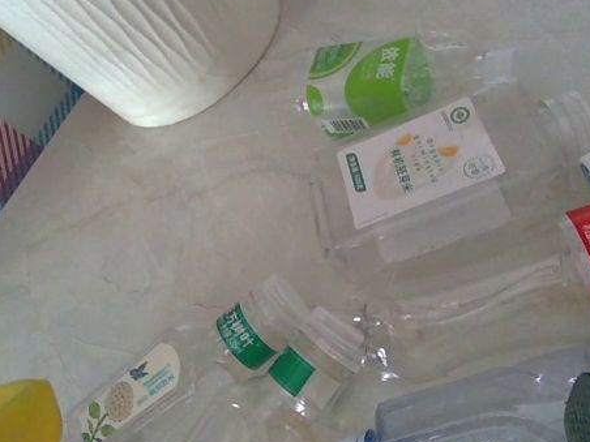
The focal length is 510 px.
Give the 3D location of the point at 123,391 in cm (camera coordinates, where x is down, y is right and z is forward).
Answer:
(10.2, -10.2, 30.8)

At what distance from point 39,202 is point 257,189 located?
28.8cm

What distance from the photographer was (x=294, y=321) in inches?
11.83

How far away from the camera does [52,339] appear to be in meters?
0.447

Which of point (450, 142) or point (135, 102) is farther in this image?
point (135, 102)

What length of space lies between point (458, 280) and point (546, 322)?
0.052 metres

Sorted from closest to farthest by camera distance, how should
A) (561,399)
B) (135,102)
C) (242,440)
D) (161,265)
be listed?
1. (561,399)
2. (242,440)
3. (161,265)
4. (135,102)

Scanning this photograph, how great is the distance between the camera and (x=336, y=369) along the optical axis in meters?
0.277

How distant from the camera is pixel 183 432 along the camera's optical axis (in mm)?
344

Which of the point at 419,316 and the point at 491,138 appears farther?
the point at 491,138

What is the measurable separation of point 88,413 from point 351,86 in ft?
0.874

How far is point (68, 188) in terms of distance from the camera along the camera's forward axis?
1.799 ft

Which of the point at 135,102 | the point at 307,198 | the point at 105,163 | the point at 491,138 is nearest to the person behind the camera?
the point at 491,138

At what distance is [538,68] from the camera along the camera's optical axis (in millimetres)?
346

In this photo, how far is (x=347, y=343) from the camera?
0.276 meters

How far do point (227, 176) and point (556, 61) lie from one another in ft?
0.871

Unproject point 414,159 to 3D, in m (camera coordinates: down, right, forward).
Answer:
(-0.036, 0.070, 0.298)

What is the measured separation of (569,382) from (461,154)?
12.9 centimetres

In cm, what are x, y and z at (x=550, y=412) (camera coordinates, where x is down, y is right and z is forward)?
(7.9, 10.5, 21.0)

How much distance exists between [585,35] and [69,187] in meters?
0.493

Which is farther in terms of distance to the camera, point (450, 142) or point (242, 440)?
point (242, 440)

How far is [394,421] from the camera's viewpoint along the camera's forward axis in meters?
0.237

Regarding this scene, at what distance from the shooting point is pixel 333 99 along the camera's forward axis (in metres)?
0.355
